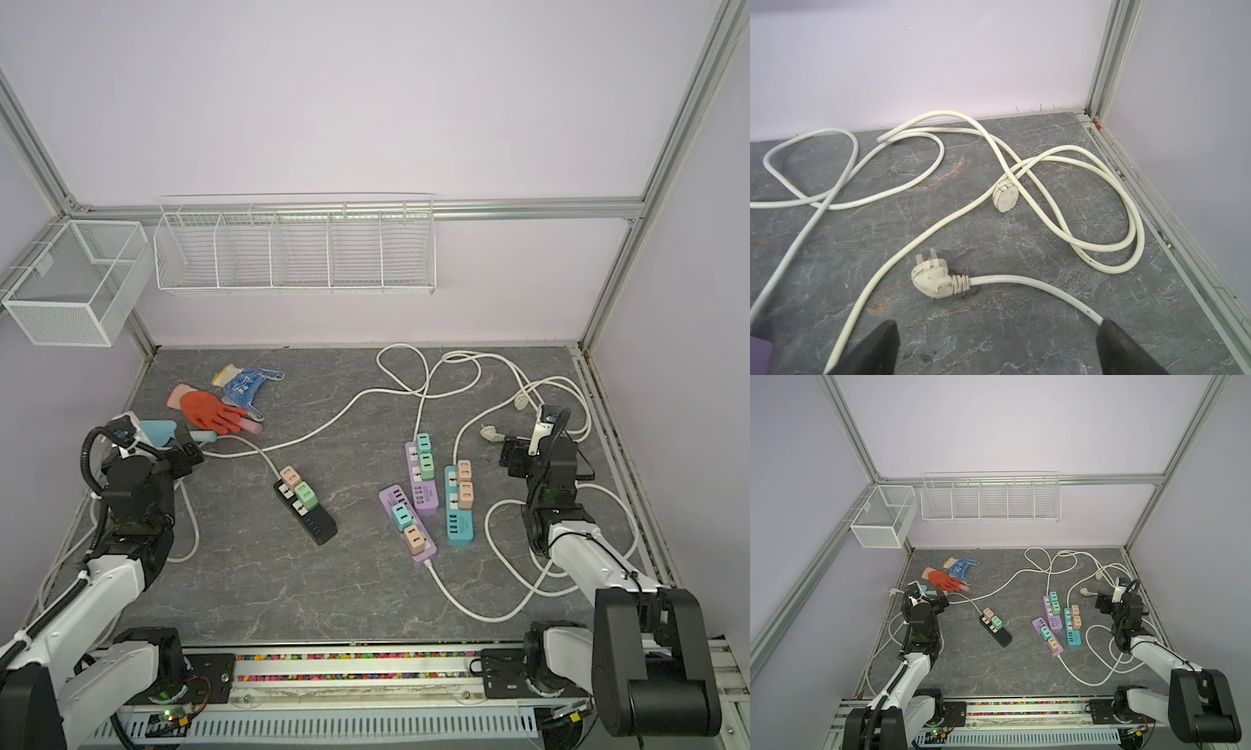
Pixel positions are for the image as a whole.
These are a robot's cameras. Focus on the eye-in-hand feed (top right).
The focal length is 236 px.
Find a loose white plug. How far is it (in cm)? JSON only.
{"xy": [934, 281], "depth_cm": 21.9}
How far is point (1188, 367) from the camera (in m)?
0.195
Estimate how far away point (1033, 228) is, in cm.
28.5
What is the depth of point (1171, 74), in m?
0.318
